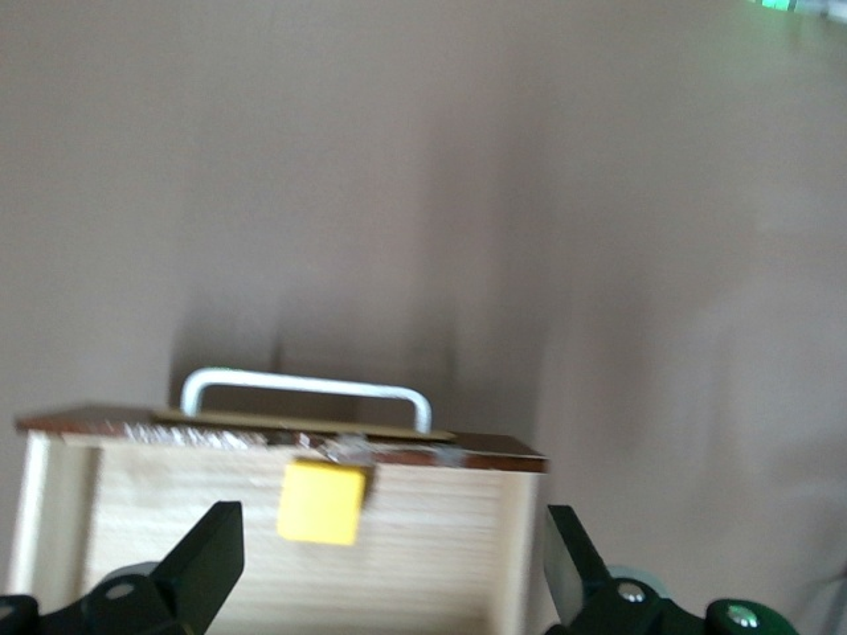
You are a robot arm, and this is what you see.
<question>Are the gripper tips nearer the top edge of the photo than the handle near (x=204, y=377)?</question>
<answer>No.</answer>
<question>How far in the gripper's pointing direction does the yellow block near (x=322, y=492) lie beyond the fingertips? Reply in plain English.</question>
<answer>Only counting the approach direction, the yellow block near (x=322, y=492) is forward of the fingertip plane by 17.2 cm.</answer>
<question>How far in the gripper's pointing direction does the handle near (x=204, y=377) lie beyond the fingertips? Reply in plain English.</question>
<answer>Only counting the approach direction, the handle near (x=204, y=377) is forward of the fingertip plane by 28.1 cm.</answer>
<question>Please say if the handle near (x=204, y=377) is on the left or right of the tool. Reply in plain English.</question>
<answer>To center on the handle near (x=204, y=377), the arm must translate left.</answer>
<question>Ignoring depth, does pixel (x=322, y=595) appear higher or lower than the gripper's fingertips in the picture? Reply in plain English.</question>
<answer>In the picture, pixel (x=322, y=595) appears lower than the gripper's fingertips.</answer>
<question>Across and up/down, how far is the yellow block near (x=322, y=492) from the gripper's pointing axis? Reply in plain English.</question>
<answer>The sideways and vertical offset from the gripper's axis to the yellow block near (x=322, y=492) is 6.0 cm to the left and 6.6 cm down.</answer>
